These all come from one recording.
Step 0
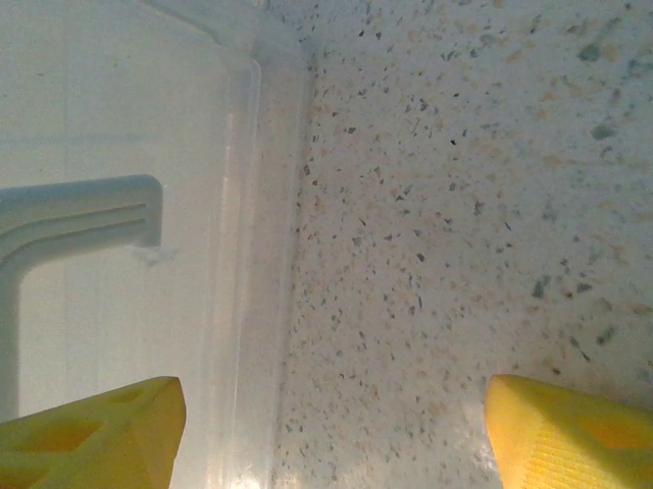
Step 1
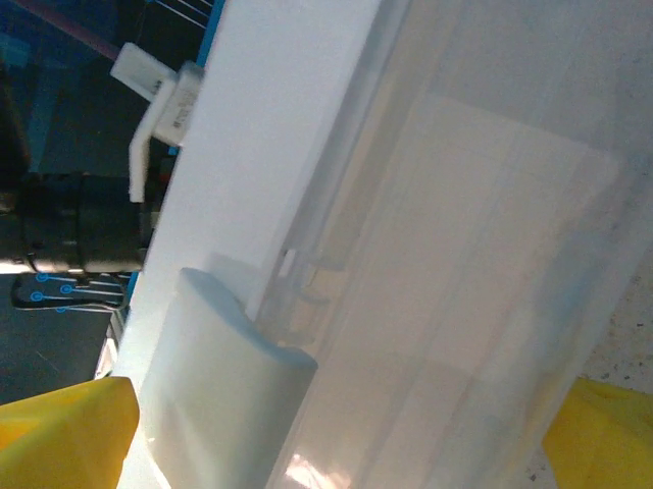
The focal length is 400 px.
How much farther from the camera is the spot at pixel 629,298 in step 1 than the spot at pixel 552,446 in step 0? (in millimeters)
101 millimeters.
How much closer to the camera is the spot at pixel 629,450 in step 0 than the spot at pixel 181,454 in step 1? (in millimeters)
37 millimeters.
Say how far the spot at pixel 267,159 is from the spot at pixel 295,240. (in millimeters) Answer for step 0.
42 millimeters.
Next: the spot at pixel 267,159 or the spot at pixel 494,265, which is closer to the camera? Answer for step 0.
The spot at pixel 494,265.
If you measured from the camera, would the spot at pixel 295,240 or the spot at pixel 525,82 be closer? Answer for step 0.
The spot at pixel 525,82.
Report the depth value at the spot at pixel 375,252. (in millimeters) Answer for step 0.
130 millimeters.
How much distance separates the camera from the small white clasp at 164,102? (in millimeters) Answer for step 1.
199 millimeters.
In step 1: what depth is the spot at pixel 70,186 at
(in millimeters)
214 millimeters.
